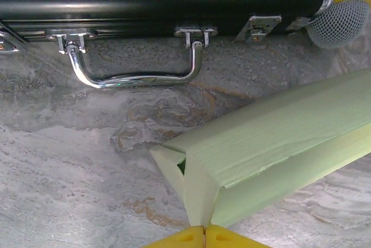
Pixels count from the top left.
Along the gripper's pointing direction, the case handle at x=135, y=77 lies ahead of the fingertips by 5.6 inches.
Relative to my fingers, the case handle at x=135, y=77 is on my left.
